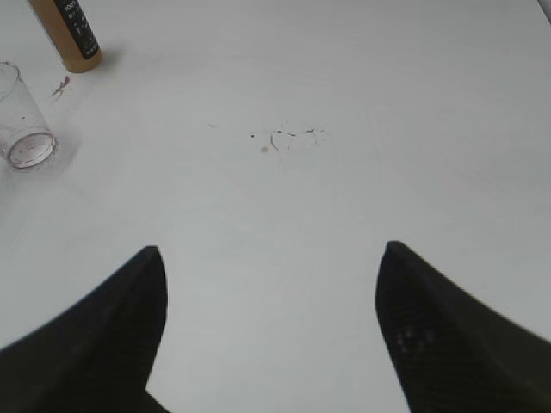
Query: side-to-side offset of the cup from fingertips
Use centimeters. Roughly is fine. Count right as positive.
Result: -24
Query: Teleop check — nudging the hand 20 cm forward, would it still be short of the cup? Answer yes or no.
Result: Yes
